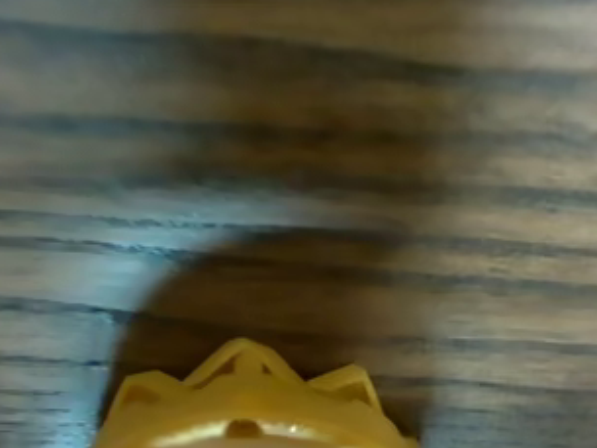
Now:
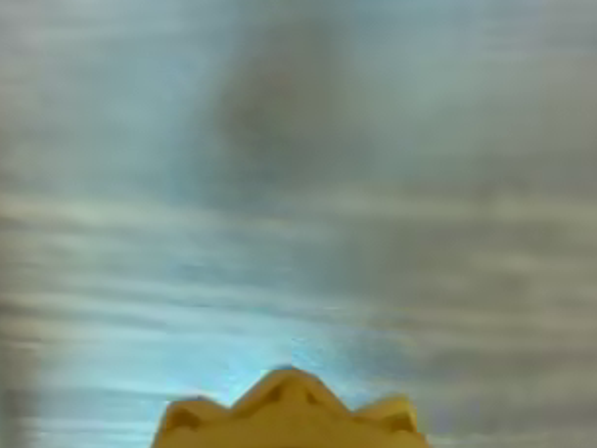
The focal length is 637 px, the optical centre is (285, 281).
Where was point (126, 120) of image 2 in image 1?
out of view
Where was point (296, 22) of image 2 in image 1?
out of view
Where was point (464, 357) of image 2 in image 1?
[588, 409]
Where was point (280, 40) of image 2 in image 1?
out of view
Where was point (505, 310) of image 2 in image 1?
out of view
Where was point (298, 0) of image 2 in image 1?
out of view
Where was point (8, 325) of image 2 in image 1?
out of view
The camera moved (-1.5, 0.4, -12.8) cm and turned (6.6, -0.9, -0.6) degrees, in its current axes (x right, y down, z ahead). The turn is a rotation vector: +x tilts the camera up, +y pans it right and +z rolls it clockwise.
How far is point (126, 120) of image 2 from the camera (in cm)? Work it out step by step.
Same point in image 1: out of view, so can't triangulate
Depth by eye ≈ 18.6 cm
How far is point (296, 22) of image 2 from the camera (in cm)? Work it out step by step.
Same point in image 1: out of view, so can't triangulate
Depth by eye ≈ 17.5 cm
